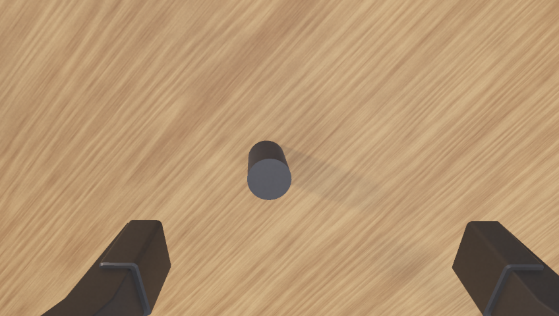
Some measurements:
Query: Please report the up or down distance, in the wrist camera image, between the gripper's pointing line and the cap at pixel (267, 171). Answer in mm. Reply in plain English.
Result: Target offset 9 millimetres up.
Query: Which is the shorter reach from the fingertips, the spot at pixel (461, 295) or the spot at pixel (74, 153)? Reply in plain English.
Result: I'd say the spot at pixel (74, 153).
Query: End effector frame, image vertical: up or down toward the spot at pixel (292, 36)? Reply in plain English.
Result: Looks like up.
